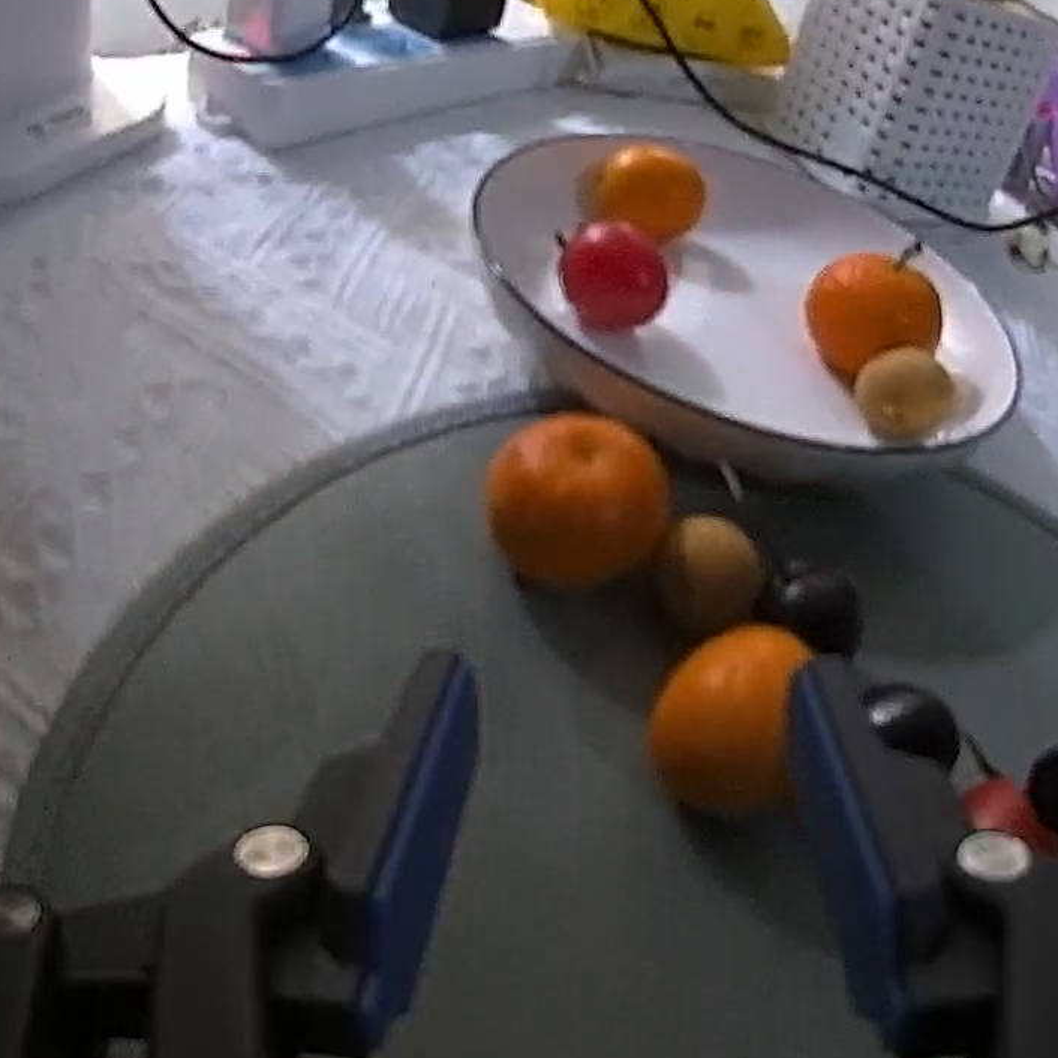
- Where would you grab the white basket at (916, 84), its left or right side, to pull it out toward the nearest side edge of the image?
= right
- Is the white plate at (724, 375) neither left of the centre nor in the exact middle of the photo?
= yes
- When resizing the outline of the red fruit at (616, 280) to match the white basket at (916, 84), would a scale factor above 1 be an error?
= no
